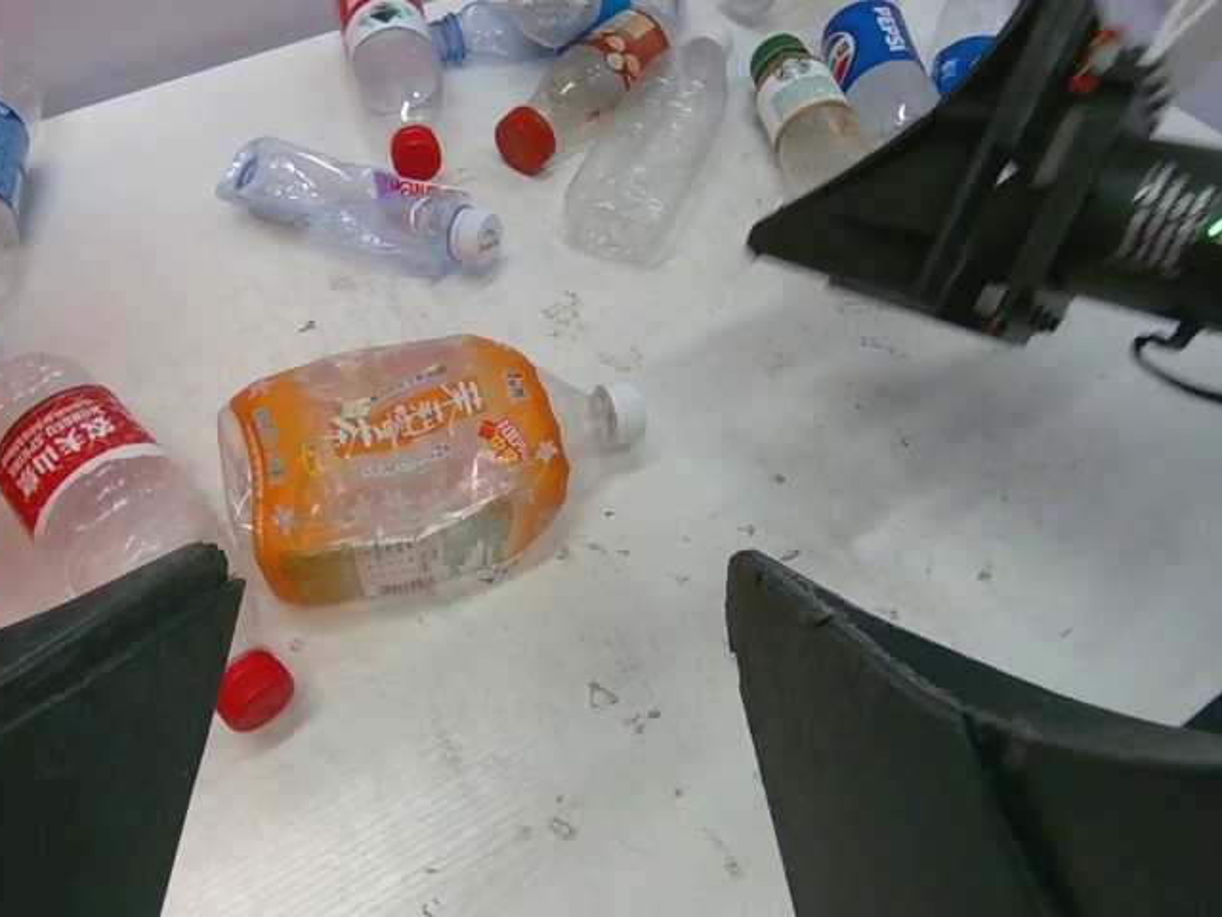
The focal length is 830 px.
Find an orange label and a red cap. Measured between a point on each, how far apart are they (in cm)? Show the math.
Orange label: at (403, 444), depth ≈ 36.9 cm
Red cap: at (256, 682), depth ≈ 33.3 cm
Difference in the image plane ≈ 11.2 cm
Depth difference = 36.9 - 33.3 = 3.6 cm
Distance = √(difference in the image plane² + depth difference²) = √(11.2² + 3.6²) = 11.8 cm
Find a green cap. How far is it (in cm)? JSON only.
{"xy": [779, 42], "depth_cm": 57.7}
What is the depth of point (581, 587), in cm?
40.2
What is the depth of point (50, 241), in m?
0.524
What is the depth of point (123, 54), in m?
0.601
